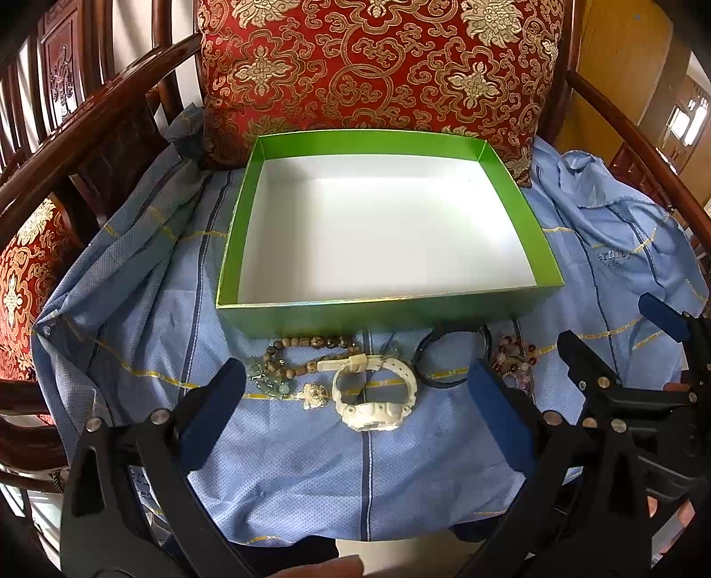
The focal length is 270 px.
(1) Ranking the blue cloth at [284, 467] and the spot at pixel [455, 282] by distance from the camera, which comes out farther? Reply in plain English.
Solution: Of the blue cloth at [284, 467] and the spot at pixel [455, 282], the one farther from the camera is the spot at pixel [455, 282].
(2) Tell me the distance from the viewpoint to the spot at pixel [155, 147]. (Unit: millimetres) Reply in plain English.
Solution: Along the camera's viewing axis, the spot at pixel [155, 147] is 218 mm out.
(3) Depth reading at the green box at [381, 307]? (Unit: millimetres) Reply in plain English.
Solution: The image puts the green box at [381, 307] at a depth of 182 mm.
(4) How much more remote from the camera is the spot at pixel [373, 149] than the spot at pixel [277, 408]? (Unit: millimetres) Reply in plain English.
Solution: The offset in depth of the spot at pixel [373, 149] relative to the spot at pixel [277, 408] is 90 mm.
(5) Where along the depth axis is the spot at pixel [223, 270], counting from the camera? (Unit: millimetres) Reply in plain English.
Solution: Seen from the camera, the spot at pixel [223, 270] lies at a depth of 177 mm.
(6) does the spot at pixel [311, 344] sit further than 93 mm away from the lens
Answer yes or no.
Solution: yes
